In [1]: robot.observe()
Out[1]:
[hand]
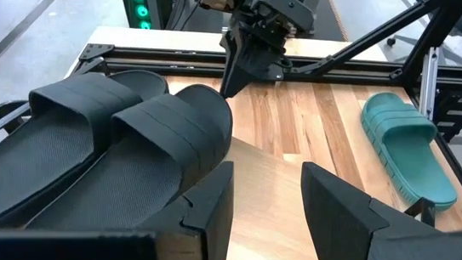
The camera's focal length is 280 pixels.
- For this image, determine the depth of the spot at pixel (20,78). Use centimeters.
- Approx. 188.0 cm
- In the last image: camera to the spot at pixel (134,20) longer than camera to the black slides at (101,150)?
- Yep
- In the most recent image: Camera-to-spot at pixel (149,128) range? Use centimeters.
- Approx. 25.5 cm
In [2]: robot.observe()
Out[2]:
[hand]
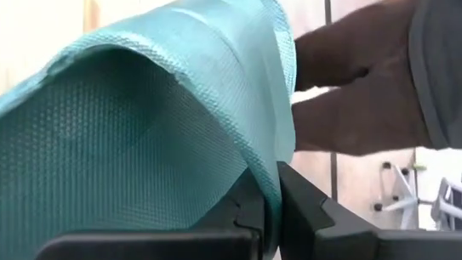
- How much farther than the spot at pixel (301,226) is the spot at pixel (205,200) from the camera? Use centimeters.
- Approx. 7.6 cm
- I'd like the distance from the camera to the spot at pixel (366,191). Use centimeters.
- Approx. 214.0 cm
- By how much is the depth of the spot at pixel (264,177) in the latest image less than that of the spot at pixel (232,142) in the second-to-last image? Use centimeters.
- 24.3 cm
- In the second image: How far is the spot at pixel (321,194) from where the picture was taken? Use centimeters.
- Approx. 7.6 cm
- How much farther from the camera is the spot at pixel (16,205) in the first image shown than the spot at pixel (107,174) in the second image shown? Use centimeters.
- 11.1 cm
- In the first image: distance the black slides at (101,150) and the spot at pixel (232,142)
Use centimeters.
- Approx. 13.6 cm
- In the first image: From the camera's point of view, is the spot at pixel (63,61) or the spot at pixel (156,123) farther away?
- The spot at pixel (63,61)
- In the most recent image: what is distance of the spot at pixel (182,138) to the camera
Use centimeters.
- Approx. 14.4 cm
